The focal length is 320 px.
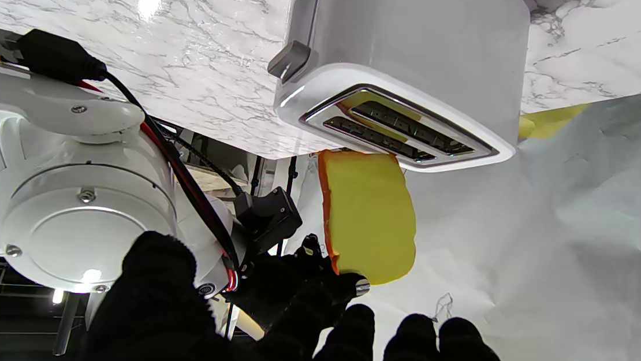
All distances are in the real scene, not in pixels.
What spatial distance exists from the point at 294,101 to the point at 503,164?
29.11 inches

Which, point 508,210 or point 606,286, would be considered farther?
point 508,210

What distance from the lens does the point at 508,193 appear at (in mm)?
790

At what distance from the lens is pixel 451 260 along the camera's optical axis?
0.817 meters

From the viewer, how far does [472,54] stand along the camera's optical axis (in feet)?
0.817

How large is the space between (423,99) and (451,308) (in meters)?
0.748

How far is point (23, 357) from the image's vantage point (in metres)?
4.654

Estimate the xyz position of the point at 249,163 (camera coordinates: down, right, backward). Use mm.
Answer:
(-98, -409, -1845)

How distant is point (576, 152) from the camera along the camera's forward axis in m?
0.744

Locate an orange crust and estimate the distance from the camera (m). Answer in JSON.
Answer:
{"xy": [326, 200], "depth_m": 0.304}

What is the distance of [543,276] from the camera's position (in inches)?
27.55

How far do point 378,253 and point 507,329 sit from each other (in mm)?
611

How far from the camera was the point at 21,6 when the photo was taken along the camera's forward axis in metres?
0.483

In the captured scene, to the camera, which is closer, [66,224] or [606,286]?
[66,224]

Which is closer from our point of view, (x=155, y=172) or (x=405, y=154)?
(x=155, y=172)

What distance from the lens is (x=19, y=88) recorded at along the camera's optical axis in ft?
0.584

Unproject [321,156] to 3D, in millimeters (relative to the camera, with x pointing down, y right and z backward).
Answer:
(-23, 2, -313)

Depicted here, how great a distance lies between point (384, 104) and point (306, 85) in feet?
0.199
